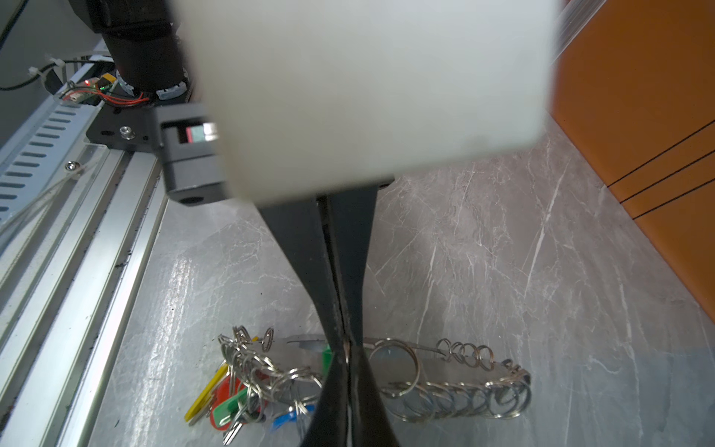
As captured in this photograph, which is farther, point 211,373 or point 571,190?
point 571,190

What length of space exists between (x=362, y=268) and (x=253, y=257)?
16.2cm

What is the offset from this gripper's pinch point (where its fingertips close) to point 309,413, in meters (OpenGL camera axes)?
(-0.023, -0.065, -0.062)

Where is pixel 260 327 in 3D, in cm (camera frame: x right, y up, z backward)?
(-7.1, -8.5, -20.2)

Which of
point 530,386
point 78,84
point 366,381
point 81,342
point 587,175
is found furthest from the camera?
point 587,175

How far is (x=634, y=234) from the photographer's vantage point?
41.9 cm

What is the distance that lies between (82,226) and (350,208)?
0.825 ft

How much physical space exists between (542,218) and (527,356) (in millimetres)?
209

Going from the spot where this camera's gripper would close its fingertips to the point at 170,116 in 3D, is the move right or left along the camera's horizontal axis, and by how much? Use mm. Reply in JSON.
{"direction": "left", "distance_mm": 58}

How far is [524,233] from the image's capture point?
0.345 meters

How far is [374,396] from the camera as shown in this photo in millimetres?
69

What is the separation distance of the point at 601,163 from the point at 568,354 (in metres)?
0.453

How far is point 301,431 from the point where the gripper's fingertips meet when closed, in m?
0.115

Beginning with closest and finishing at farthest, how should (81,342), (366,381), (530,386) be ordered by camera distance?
1. (366,381)
2. (81,342)
3. (530,386)

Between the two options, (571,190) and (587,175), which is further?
(587,175)

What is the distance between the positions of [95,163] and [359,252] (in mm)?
290

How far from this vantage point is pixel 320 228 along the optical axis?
9.0 centimetres

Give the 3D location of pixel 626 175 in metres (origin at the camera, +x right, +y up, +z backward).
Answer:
(0.538, 0.072, -0.485)

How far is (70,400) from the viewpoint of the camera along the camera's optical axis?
15.7 cm

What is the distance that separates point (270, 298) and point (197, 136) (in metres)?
0.162

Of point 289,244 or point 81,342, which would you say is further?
point 81,342

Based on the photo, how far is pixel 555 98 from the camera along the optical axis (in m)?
0.607

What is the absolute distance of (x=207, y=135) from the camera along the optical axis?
85 millimetres

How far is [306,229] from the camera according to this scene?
0.089m

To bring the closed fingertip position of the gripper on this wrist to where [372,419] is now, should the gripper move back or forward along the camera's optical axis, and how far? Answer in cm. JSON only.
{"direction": "back", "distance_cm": 3.3}

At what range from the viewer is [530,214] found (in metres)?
0.372

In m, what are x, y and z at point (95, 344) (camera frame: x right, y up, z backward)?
(-0.176, -0.084, -0.174)
